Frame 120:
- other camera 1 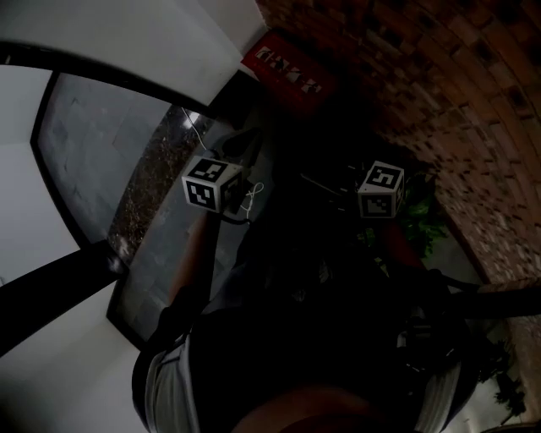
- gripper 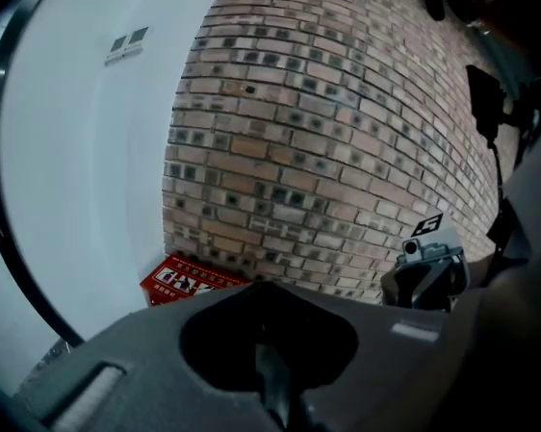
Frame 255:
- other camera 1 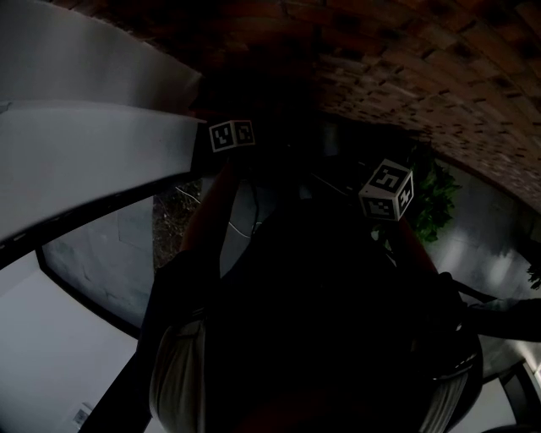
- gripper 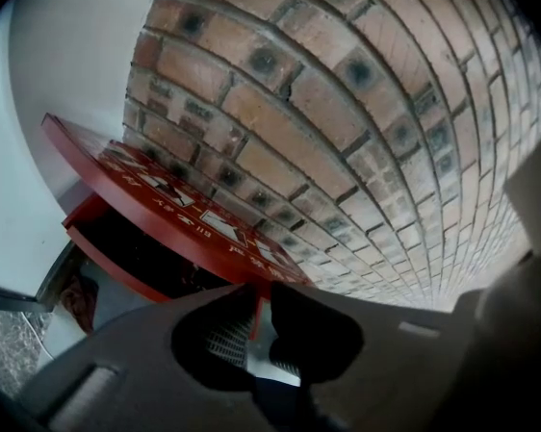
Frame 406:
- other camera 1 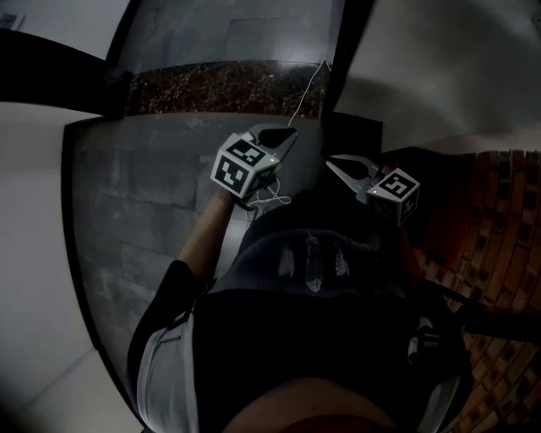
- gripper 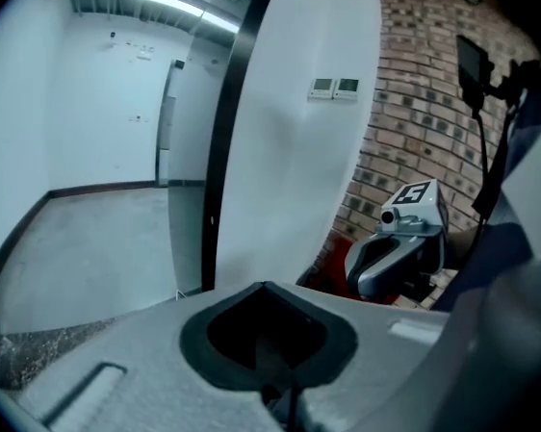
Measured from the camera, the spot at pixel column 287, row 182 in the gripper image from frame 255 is 0.237 meters away.
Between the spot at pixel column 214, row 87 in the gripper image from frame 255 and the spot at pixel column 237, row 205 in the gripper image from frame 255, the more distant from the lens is the spot at pixel column 237, row 205 in the gripper image from frame 255.
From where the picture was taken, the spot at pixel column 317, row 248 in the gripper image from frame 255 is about 0.368 meters away.
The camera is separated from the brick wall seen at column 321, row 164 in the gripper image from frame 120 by 0.430 meters.
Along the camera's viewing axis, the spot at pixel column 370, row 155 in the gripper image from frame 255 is 0.179 meters out.
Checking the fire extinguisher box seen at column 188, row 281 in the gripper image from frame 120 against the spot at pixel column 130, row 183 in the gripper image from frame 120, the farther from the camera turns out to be the fire extinguisher box seen at column 188, row 281 in the gripper image from frame 120.
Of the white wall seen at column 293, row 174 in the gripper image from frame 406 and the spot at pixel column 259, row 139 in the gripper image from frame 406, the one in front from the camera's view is the spot at pixel column 259, row 139 in the gripper image from frame 406.
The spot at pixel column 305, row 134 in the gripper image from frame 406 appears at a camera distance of 0.484 meters.
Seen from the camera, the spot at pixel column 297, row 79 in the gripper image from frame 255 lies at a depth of 0.128 meters.
